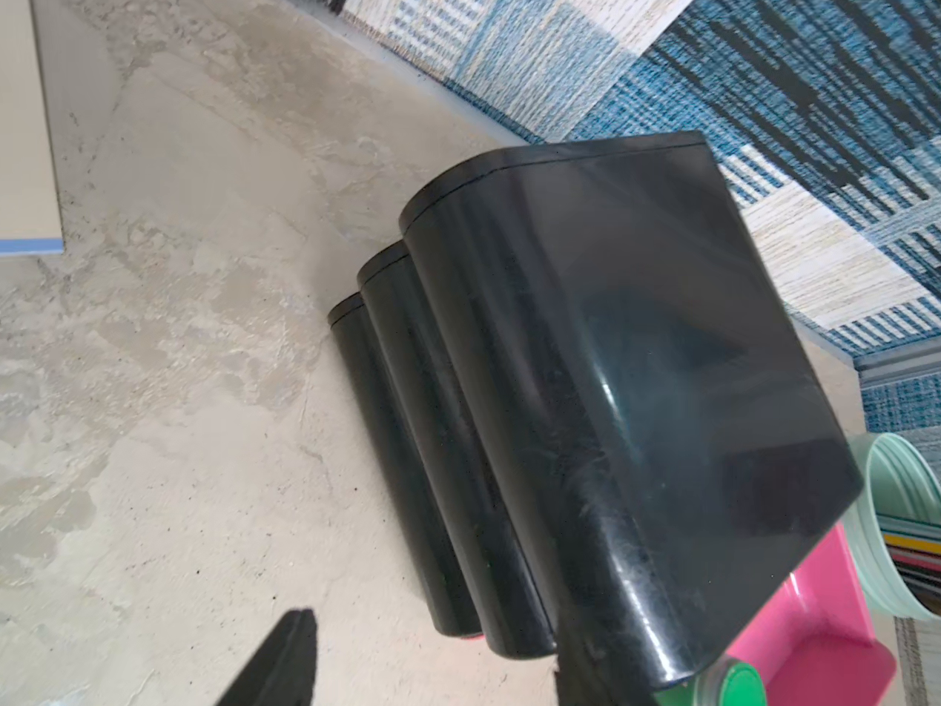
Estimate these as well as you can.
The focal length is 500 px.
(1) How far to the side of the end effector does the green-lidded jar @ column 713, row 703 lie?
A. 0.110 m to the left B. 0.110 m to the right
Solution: B
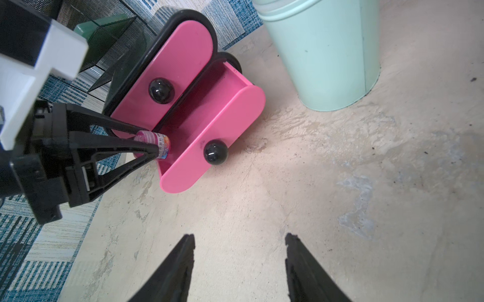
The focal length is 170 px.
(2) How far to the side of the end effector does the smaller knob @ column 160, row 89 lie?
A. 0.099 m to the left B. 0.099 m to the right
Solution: A
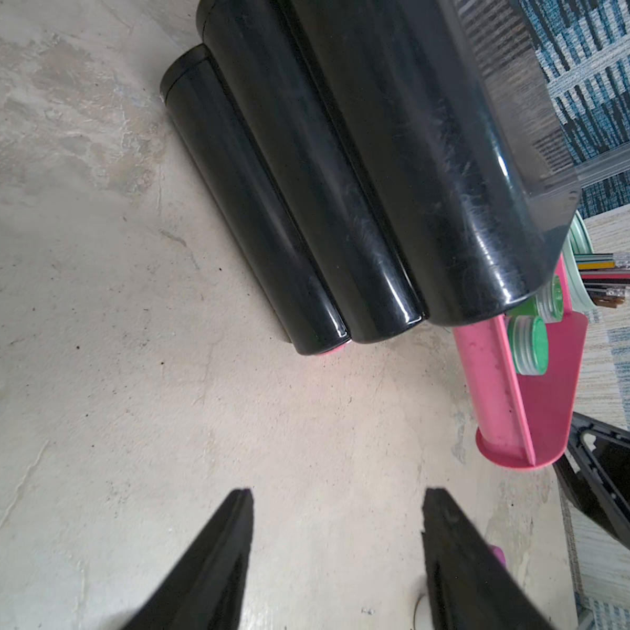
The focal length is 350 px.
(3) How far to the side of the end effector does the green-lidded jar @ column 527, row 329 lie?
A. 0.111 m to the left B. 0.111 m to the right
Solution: B
